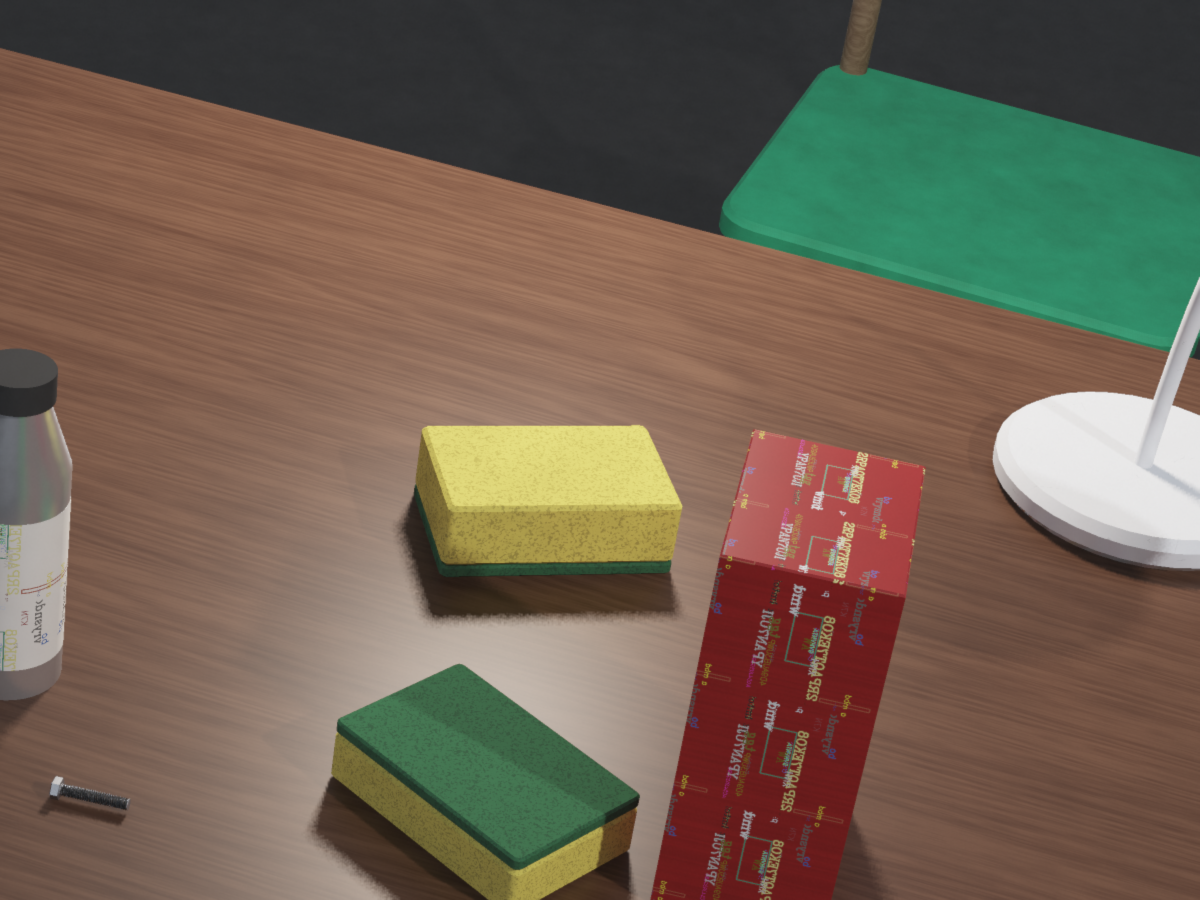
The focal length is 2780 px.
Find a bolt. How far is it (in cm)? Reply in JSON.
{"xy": [86, 795], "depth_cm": 108.0}
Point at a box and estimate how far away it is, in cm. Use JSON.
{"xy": [789, 672], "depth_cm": 101.7}
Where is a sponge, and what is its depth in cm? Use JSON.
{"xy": [545, 500], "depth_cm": 124.7}
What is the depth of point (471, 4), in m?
3.990
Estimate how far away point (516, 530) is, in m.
1.245
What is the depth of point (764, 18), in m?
4.105
